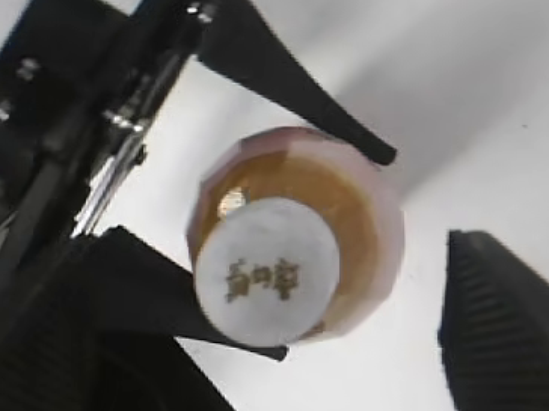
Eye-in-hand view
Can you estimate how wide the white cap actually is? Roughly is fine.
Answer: 3 cm.
